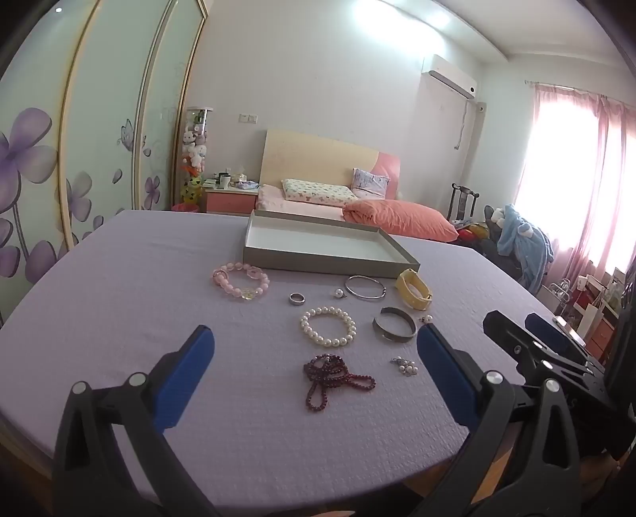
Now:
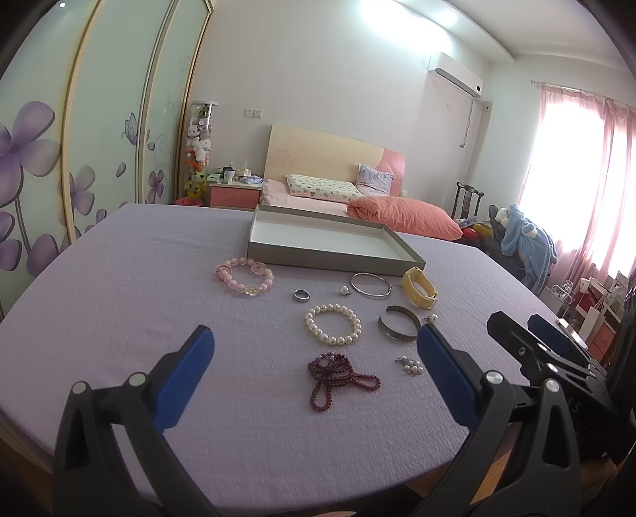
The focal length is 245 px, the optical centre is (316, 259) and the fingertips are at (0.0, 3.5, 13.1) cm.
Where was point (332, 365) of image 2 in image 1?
[327, 367]
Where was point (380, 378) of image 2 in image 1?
[375, 378]
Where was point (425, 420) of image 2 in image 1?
[419, 419]
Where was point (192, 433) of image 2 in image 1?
[190, 434]
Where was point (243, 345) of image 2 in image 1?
[240, 347]
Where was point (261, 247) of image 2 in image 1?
[256, 252]
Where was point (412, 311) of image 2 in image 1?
[406, 312]
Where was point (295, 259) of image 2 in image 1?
[291, 264]
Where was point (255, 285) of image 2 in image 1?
[251, 289]
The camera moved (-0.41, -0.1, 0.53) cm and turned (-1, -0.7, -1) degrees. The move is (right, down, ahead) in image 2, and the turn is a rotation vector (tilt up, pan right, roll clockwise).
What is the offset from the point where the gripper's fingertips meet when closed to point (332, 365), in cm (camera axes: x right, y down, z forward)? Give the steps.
In image 1: (327, 367)
Lens distortion: small
With the camera's turn undone = (327, 367) rotated by (1, 0.7, 1) degrees = (328, 362)
Disparity in x = 328 − 332 = -4 px, too small to triangulate
Depth ≈ 22.9 cm
Right of the camera ≈ 1.6 cm
Down from the camera ≈ 10.7 cm
From the fingertips = (right, down, depth) − fingertips = (1.6, 10.7, 22.9) − (0.0, 3.5, 13.1) = (1.6, 7.2, 9.8) cm
Would closing now pinch that exact spot? no
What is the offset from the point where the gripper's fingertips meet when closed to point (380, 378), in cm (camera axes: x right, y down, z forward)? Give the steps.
In image 1: (375, 378)
Lens distortion: too large to triangulate
Depth ≈ 22.8 cm
Right of the camera ≈ 6.6 cm
Down from the camera ≈ 12.4 cm
From the fingertips = (right, down, depth) − fingertips = (6.6, 12.4, 22.8) − (0.0, 3.5, 13.1) = (6.6, 8.9, 9.7) cm
Would closing now pinch that exact spot? no
